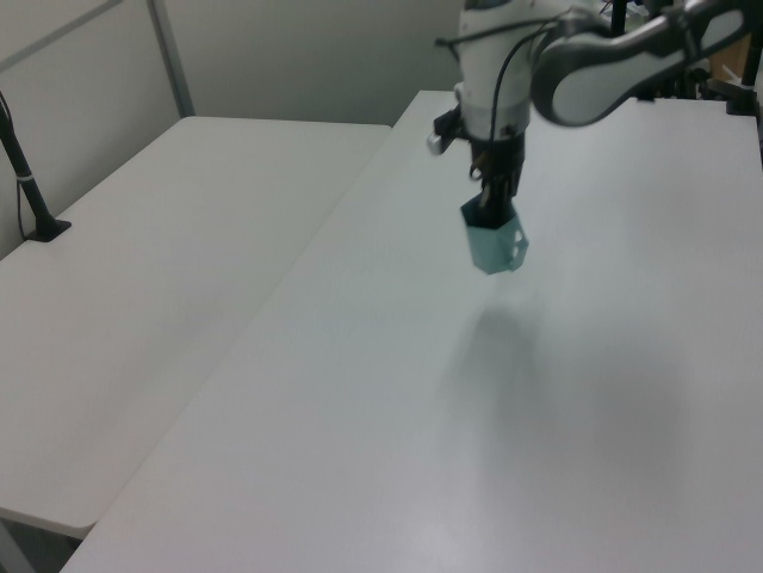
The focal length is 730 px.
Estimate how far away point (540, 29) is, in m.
0.864
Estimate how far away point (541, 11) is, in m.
0.849
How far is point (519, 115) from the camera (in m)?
0.927
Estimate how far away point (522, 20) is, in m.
0.847
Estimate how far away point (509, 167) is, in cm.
98.5
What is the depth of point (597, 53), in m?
0.783
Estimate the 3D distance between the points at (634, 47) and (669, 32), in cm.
3.7
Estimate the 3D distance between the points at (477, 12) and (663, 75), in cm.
22.0
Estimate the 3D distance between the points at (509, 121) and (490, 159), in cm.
6.7
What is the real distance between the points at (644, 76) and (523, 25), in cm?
15.3
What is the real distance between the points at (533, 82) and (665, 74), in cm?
14.2
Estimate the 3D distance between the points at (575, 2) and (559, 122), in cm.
15.6
